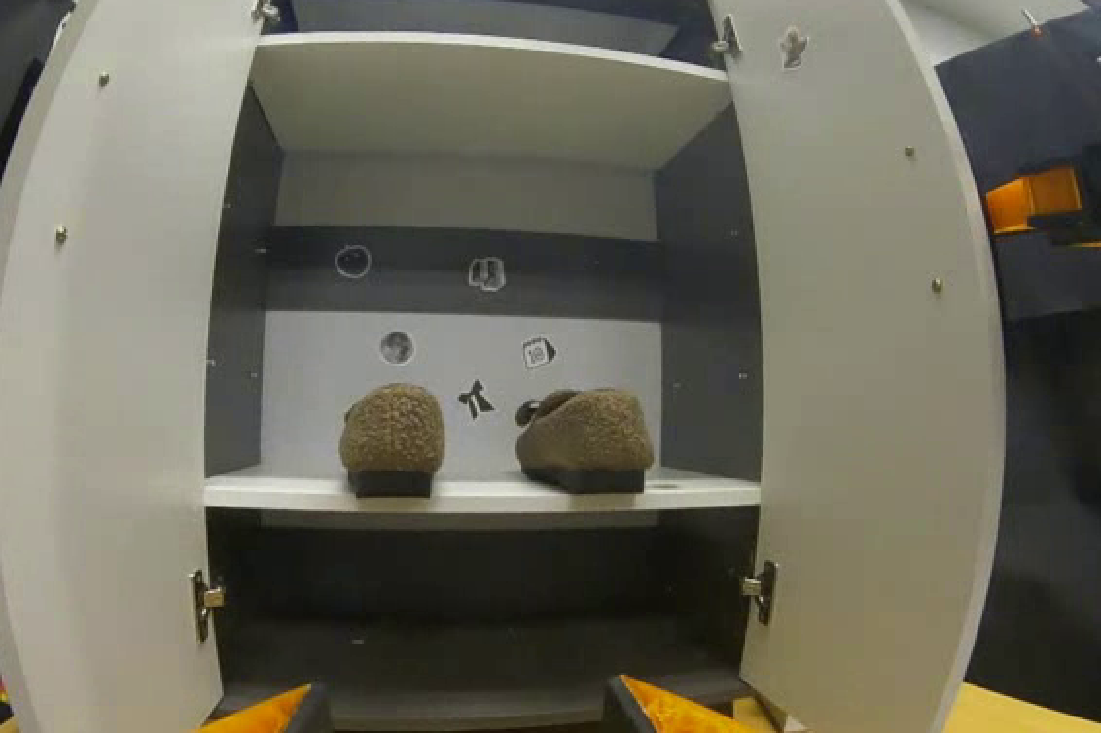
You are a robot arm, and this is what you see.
Tell me the width of the brown fuzzy shoe seen at column 390, row 446 in the real world. A rough figure will do. -> approximately 73mm
